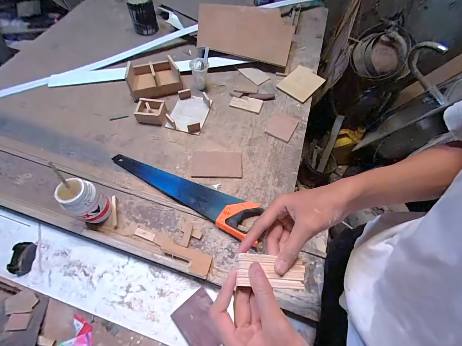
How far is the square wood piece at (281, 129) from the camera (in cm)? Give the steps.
Edge pixels: (269, 119), (294, 131)
True size ≈ 10.1 cm
Apparent size = √((294 - 269)² + (131 - 119)²) = 28 px
Focal length ≈ 220 px
Distance from the camera = focal length × true size / apparent size = 220 × 10.1 / 28 = 79.4 cm
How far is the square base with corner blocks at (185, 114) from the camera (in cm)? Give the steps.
Edge pixels: (204, 91), (188, 133)
True size ≈ 16.0 cm
Apparent size = √((204 - 188)² + (133 - 91)²) = 45 px
Distance from the camera = focal length × true size / apparent size = 220 × 16.0 / 45 = 78.2 cm
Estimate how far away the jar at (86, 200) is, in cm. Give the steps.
Edge pixels: (59, 183), (108, 217)
True size ≈ 14.9 cm
Apparent size = √((108 - 59)² + (217 - 183)²) = 60 px
Distance from the camera = focal length × true size / apparent size = 220 × 14.9 / 60 = 54.6 cm
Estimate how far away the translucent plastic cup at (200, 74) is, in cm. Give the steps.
Edge pixels: (202, 58), (198, 90)
True size ≈ 12.3 cm
Apparent size = √((202 - 198)² + (90 - 58)²) = 32 px
Distance from the camera = focal length × true size / apparent size = 220 × 12.3 / 32 = 84.6 cm
